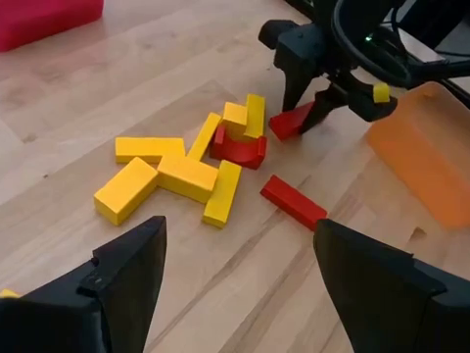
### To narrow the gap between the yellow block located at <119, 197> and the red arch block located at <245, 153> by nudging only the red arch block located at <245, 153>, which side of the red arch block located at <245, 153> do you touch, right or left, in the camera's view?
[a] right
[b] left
a

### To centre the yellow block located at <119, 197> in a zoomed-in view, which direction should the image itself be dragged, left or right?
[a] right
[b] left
a

